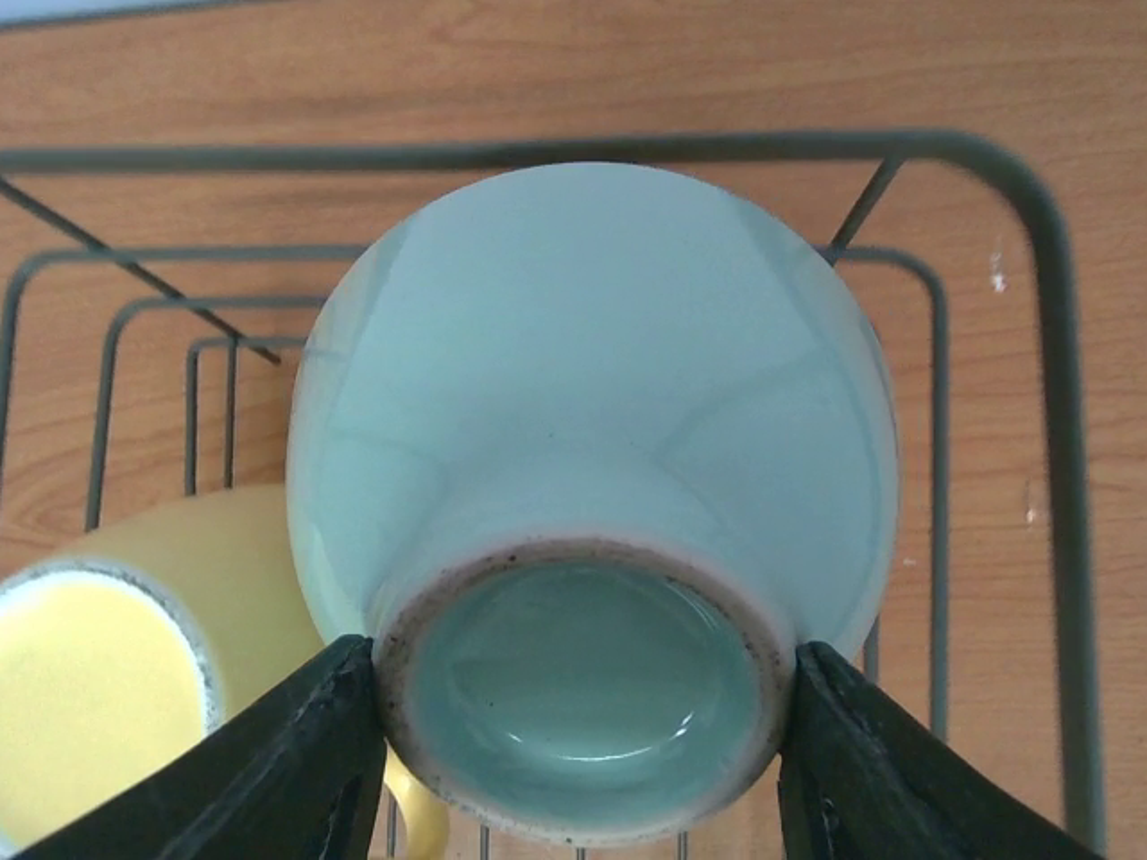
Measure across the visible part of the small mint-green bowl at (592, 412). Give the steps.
Actual span ~ 9.1 cm
Edge pixels: (287, 504), (896, 504)
Span in the image = 896 - 287 = 609 px
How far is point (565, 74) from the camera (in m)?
0.256
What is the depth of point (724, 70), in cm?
25.0
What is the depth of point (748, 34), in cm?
25.0
